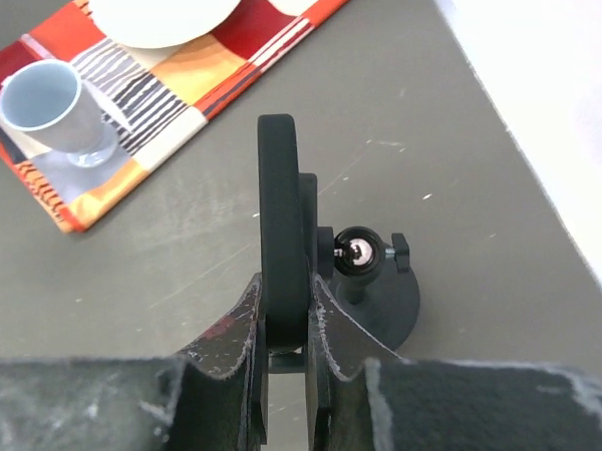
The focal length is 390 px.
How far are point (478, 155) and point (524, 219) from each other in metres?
0.085

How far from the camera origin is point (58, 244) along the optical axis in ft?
1.452

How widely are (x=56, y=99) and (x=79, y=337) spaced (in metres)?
0.261

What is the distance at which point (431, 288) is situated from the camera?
1.286 feet

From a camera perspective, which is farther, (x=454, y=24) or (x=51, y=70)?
(x=454, y=24)

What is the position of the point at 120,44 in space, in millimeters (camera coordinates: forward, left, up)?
(532, 245, 246)

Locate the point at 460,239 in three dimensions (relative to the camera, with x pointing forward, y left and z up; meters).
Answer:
(0.406, -0.165, -0.014)

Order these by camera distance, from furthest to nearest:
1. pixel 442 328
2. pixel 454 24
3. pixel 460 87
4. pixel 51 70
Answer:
pixel 454 24, pixel 460 87, pixel 51 70, pixel 442 328

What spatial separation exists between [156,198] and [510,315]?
395mm

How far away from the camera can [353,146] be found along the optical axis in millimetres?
453

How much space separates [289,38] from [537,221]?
359 millimetres

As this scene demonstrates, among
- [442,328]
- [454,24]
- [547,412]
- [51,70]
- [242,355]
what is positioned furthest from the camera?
[454,24]

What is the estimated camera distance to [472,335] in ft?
1.227

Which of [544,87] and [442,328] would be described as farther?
[544,87]

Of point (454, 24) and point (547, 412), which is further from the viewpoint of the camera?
point (454, 24)

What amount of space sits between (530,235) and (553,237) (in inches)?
0.90

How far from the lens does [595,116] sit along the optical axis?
1.348 feet

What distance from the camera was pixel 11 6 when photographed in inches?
22.73

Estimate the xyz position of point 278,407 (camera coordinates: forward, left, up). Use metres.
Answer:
(0.366, 0.021, -0.171)

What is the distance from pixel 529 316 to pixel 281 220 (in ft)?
1.167

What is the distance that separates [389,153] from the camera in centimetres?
44.6

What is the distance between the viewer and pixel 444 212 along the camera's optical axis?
417 mm

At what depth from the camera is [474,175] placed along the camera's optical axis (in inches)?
16.87
